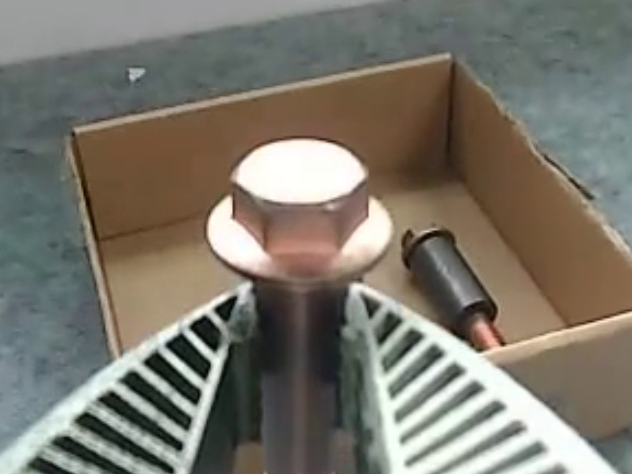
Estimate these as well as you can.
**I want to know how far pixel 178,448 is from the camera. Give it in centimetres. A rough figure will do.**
Roughly 10 centimetres from the viewpoint.

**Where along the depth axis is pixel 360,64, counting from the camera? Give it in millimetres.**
Approximately 482 millimetres.

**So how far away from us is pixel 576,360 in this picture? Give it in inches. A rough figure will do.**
Roughly 11 inches.

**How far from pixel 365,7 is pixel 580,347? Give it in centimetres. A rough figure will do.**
About 30 centimetres, straight-line.

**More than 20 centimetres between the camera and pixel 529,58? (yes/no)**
Yes

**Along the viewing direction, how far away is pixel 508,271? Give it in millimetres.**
366 millimetres or so.

